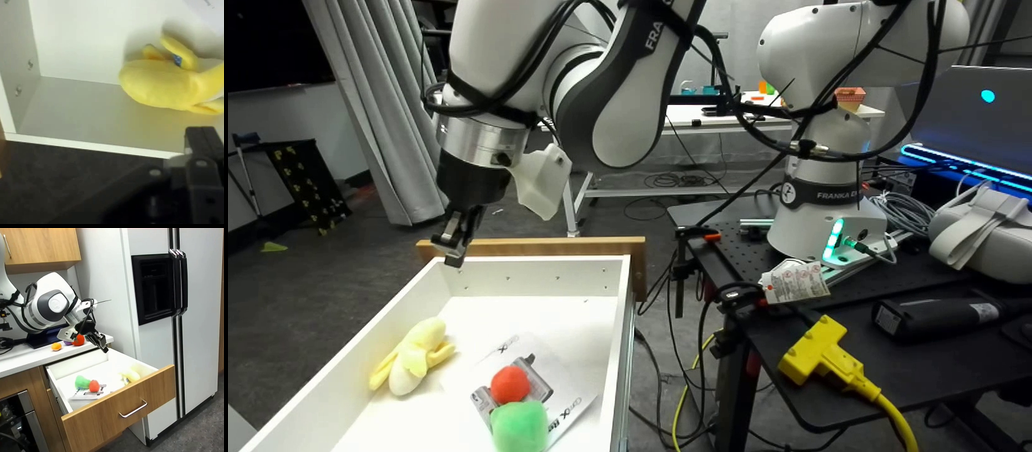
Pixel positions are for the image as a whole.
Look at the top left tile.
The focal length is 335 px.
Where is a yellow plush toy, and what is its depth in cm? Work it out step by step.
Location: (163, 83)
Opposite edges: (169, 108), (183, 43)
Span in the image = sqrt((183 - 169)**2 + (108 - 43)**2) = 66 px
Real span ~ 7.2 cm
Distance = focal length * real span / span in the image = 335 * 7.2 / 66 = 36.5 cm
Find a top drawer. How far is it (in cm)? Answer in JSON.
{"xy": [99, 147], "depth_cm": 36.6}
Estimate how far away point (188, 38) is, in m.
0.37
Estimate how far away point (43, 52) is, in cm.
40.0
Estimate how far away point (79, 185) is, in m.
2.00
